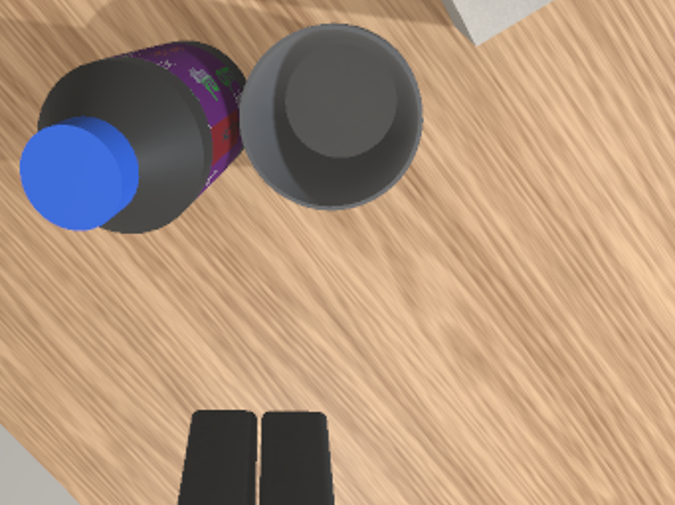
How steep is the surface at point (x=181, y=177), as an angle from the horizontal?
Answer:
Around 56°
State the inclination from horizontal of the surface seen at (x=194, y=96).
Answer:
Around 89°
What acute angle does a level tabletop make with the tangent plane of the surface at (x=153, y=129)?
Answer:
Around 56°
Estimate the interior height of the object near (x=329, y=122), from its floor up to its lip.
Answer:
Around 4.3 cm
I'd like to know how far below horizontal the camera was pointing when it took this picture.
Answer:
Around 68°
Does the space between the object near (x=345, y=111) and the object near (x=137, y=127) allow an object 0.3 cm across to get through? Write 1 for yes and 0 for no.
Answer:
1
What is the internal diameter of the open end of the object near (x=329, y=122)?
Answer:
Around 6.1 cm
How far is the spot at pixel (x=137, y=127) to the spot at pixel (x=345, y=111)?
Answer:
Around 10.6 cm
